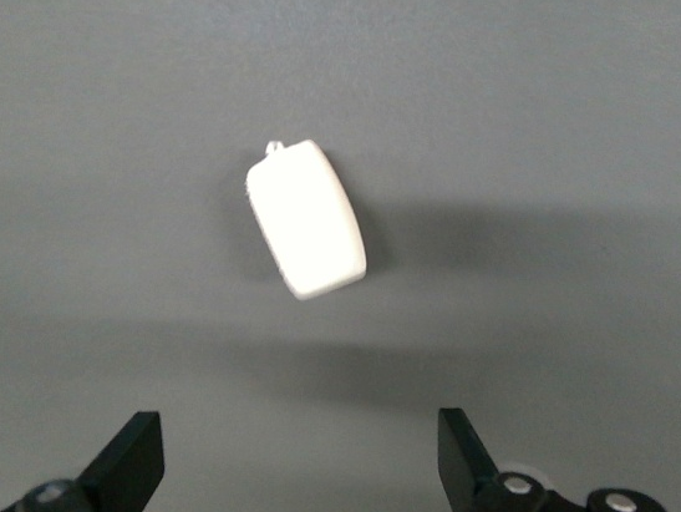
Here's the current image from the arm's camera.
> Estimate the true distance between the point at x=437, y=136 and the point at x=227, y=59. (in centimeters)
The distance is about 10.2 centimeters.
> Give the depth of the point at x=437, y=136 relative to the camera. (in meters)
Approximately 0.224 meters.
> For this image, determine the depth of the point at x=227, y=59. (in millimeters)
I'd say 218 millimeters.
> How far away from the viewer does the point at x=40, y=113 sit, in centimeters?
Around 22.9 centimeters.
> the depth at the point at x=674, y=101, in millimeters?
215 millimeters, roughly.
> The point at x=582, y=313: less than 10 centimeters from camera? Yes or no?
no
